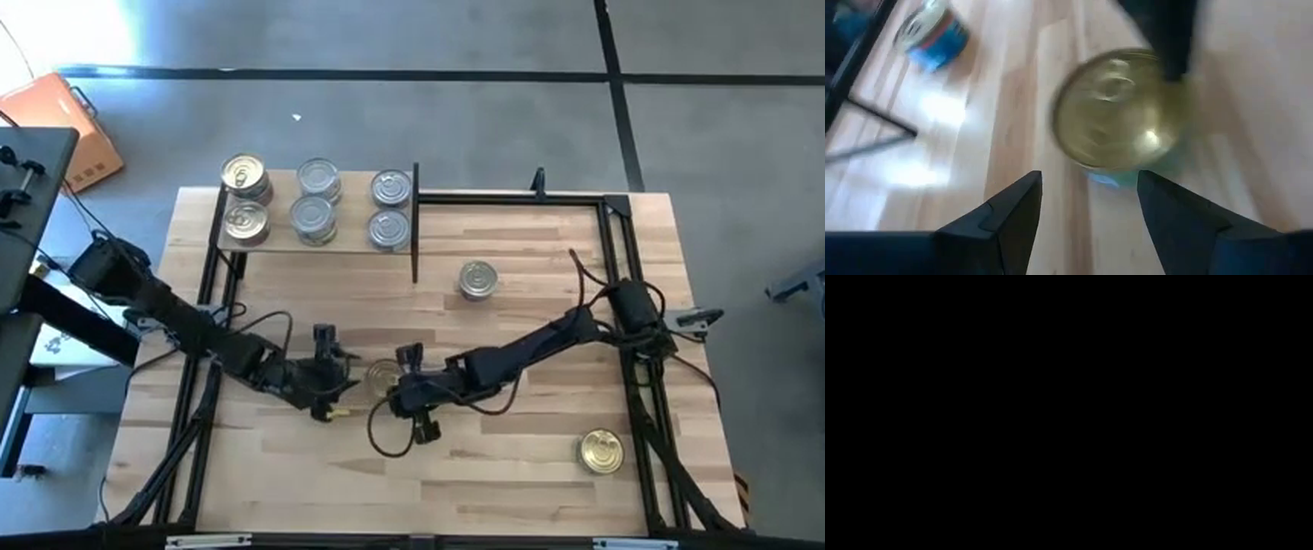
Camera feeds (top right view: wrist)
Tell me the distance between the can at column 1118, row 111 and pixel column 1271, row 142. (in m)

0.089 metres

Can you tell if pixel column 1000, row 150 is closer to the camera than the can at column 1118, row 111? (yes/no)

no

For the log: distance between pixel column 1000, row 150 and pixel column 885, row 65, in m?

0.327 metres

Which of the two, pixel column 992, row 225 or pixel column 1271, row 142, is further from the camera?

pixel column 1271, row 142

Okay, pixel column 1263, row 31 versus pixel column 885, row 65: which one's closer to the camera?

pixel column 1263, row 31

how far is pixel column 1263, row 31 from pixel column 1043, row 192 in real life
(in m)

0.192 metres

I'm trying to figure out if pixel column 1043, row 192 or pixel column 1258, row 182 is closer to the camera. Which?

pixel column 1258, row 182

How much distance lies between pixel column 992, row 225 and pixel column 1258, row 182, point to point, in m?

0.141 metres

